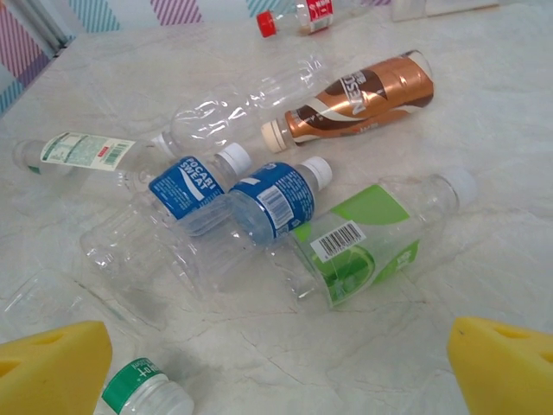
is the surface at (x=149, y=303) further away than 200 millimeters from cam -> Yes
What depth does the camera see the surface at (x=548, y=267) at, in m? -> Approximately 0.243 meters
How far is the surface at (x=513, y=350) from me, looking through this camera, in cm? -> Approximately 7.0 centimeters
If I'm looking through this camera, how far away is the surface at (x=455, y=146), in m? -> Approximately 0.318 meters
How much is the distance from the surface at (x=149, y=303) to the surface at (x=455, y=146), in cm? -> Approximately 31.5 centimeters
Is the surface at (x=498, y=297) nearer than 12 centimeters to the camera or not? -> No
